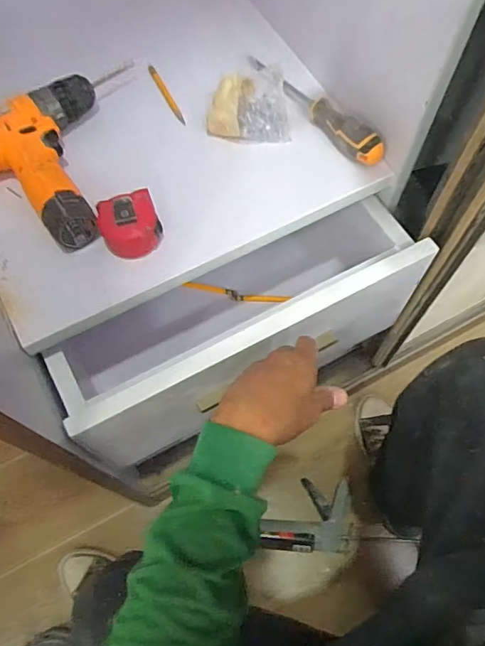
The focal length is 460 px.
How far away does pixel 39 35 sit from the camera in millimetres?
647

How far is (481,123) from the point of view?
18.67 inches

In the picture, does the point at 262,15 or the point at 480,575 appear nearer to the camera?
the point at 480,575

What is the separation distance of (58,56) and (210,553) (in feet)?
2.141

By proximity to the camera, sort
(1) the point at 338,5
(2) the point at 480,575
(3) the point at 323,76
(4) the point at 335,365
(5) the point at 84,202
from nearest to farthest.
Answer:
(2) the point at 480,575, (5) the point at 84,202, (1) the point at 338,5, (3) the point at 323,76, (4) the point at 335,365

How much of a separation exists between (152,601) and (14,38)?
2.172 ft

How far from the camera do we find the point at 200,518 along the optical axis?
1.047 feet

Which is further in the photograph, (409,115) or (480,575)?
(409,115)

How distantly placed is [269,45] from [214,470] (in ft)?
1.909

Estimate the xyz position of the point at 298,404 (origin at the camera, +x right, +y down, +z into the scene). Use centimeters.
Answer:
(4.7, 7.0, 37.7)

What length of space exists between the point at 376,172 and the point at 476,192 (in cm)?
12.3

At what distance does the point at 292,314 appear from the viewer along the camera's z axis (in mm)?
549

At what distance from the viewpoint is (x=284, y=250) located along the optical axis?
0.739 meters

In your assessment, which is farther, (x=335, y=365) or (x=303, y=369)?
(x=335, y=365)

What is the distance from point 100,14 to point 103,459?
59.8cm

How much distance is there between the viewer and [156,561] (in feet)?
1.035

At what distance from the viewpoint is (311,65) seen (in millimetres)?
644

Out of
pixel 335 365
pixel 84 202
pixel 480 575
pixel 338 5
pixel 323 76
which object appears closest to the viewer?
pixel 480 575

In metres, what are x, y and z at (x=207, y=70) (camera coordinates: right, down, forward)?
(-0.044, -0.318, 0.651)

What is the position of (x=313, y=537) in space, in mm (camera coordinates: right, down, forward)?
(135, 404, 809)

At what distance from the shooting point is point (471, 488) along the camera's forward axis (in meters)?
0.438

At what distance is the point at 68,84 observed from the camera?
58.4 centimetres

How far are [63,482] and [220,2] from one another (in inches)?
36.20
